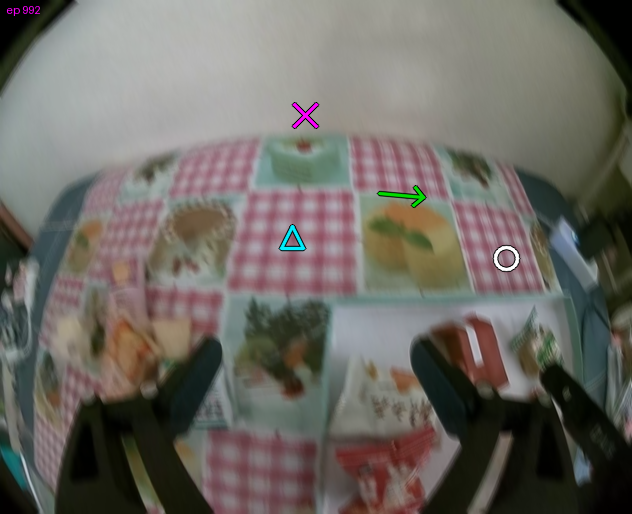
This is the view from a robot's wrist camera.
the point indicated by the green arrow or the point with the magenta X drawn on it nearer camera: point indicated by the green arrow
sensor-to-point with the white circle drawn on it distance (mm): 217
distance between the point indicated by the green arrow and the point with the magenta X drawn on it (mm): 195
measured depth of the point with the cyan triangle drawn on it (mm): 236
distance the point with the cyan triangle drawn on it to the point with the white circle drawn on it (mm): 244
